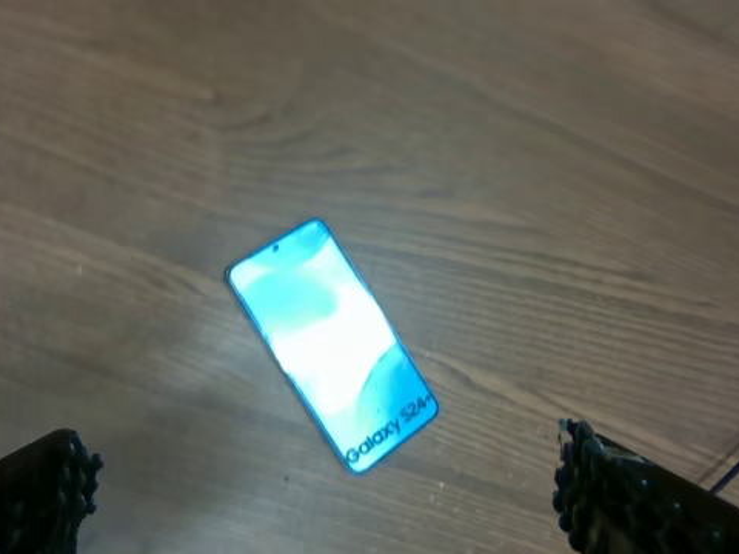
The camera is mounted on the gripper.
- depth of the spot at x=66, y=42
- It's roughly 30.8 centimetres from the lens.
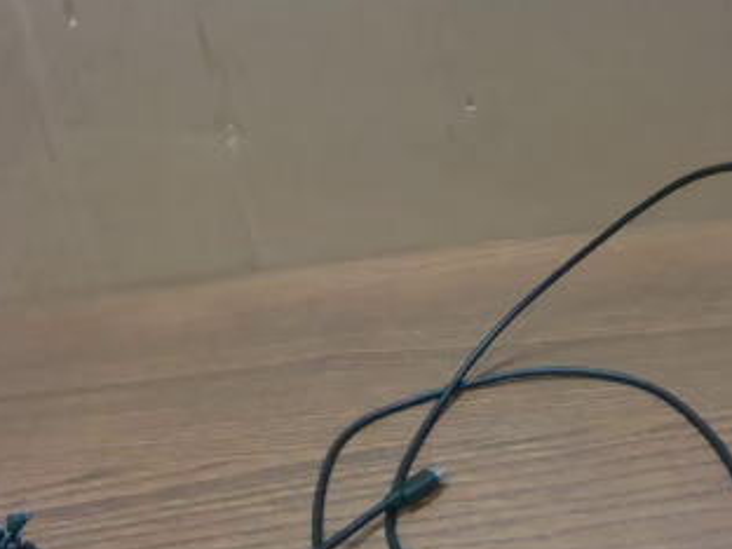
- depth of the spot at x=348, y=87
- It's roughly 59.3 centimetres from the lens.
